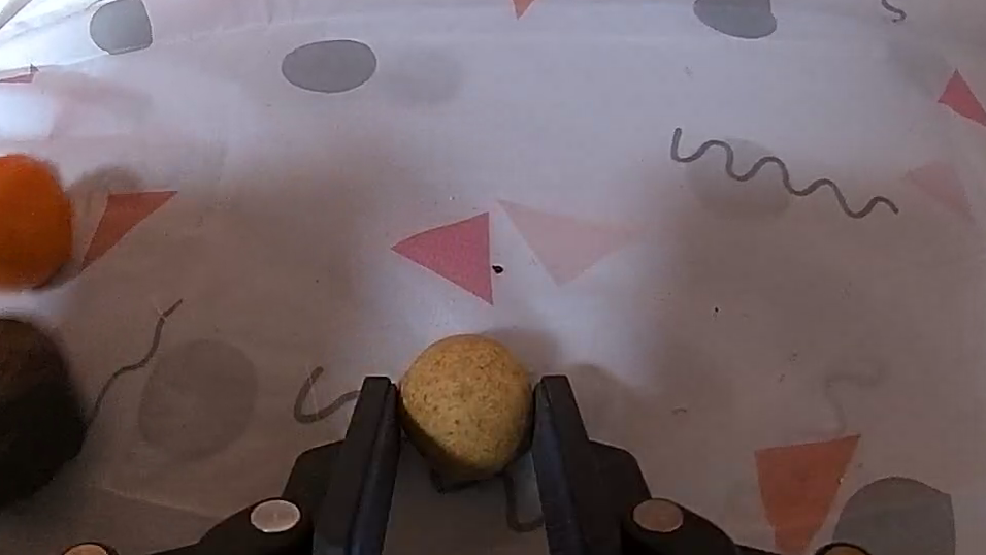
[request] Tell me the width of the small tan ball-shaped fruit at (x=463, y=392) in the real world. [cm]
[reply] about 2.4 centimeters
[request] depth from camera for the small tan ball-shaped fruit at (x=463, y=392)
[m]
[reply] about 0.111 meters
